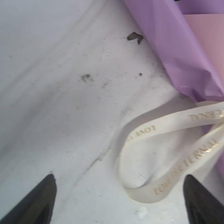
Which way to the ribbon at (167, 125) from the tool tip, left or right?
Going by the photo, right.
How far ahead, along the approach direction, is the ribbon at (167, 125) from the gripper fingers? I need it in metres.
Roughly 0.145 m.
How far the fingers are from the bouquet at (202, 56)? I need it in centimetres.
The bouquet at (202, 56) is 18.2 cm away.
